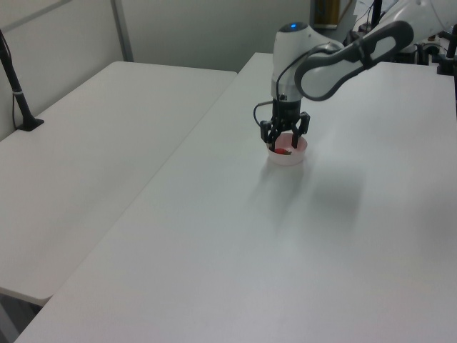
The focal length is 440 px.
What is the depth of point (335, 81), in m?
0.940
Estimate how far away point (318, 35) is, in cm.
101.8
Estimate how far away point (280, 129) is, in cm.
117.4
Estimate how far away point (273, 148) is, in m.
1.213
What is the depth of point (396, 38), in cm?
87.1
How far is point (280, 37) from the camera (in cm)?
101.8
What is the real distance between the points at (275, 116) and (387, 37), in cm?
35.7
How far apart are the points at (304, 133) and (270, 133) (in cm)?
9.7
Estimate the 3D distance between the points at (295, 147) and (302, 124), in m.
0.070
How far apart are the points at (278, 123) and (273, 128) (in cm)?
3.5
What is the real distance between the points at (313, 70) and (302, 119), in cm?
26.8
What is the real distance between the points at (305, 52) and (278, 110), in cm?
16.9
